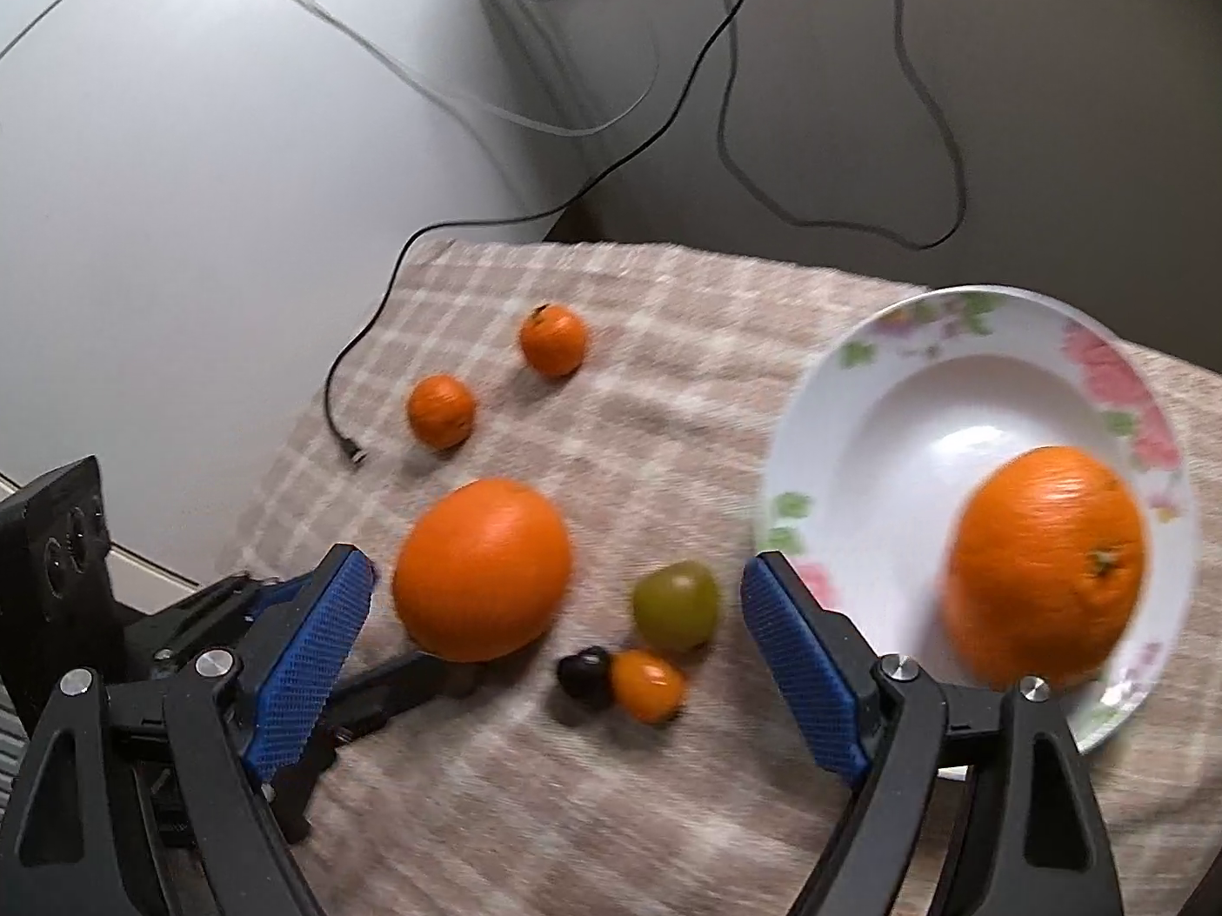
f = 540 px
Query: Tell me how far it is between the white flowered plate seen at (x=966, y=377) and the small orange fruit seen at (x=550, y=334).
A: 19.8 centimeters
B: 37.0 centimeters
Result: A
Query: How far away from the viewer does the checked beige cloth sit?
A: 11.5 centimeters
B: 16.4 centimeters
C: 33.2 centimeters
D: 23.3 centimeters
Result: B
Query: What's the minimum gripper opening that fits around the small orange fruit seen at (x=550, y=334)?
A: 7.7 centimeters
B: 3.6 centimeters
Result: B
